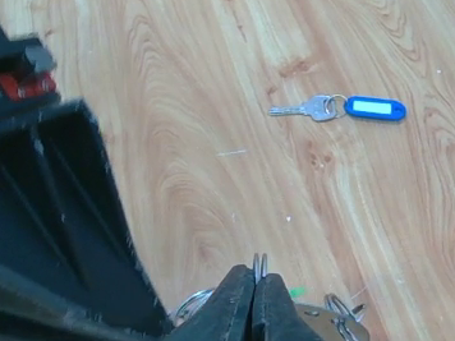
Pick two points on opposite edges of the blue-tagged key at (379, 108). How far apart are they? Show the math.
Actual size ≈ 4.8 cm
Edge pixels: (344, 105), (405, 111)
Apparent size = √((405 - 344)² + (111 - 105)²) = 61 px
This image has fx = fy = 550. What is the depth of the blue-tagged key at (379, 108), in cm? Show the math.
Depth = focal length · actual size / apparent size = 550 · 4.8 / 61 = 43.3 cm
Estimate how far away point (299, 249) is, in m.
0.387
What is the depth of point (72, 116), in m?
0.160
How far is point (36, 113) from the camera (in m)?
0.147
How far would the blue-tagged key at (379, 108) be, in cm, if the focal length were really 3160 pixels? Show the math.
Depth = focal length · actual size / apparent size = 3160 · 4.8 / 61 = 248.7 cm
